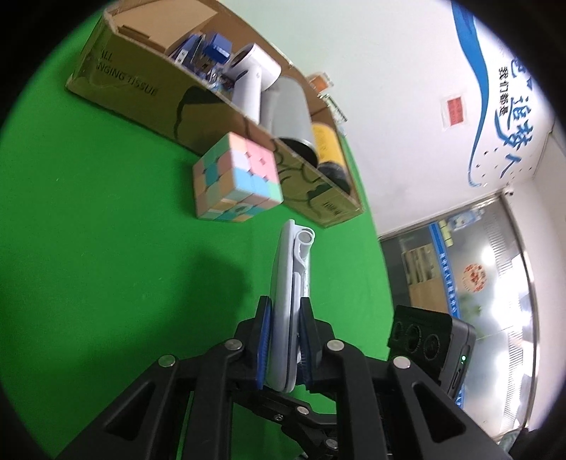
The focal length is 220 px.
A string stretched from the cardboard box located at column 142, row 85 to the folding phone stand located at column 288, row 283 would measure 179 mm.
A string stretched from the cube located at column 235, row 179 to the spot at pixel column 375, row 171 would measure 1538 mm.
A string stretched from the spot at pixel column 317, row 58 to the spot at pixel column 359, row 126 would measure 486 mm.
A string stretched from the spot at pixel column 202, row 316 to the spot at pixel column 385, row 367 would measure 137 mm.
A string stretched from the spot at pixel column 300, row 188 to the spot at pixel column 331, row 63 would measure 912 mm.
